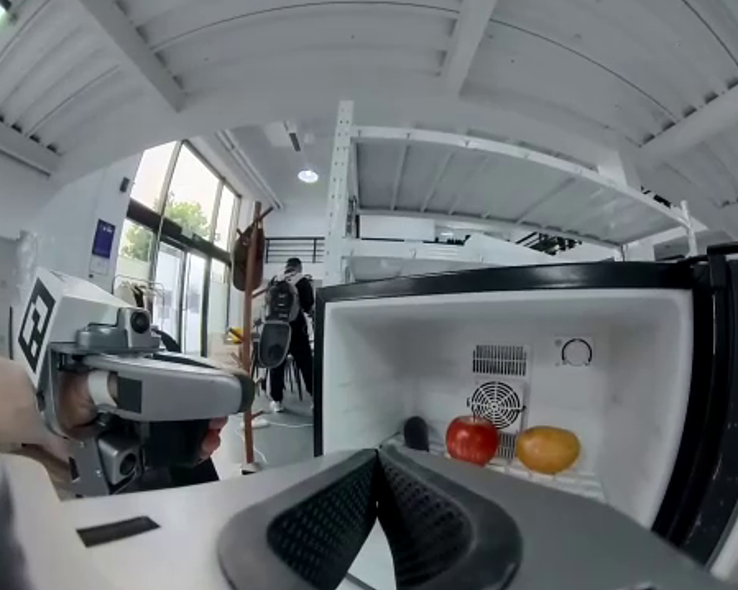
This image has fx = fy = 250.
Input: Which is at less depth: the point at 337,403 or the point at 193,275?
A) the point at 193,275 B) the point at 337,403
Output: B
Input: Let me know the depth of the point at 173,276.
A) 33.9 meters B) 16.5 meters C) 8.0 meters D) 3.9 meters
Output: D
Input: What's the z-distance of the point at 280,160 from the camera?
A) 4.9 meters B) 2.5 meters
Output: A
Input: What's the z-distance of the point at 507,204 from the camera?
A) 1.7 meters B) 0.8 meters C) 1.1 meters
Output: C
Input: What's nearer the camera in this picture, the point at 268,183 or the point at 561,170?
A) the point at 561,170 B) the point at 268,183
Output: A
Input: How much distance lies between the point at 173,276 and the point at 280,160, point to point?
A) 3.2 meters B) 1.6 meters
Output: A
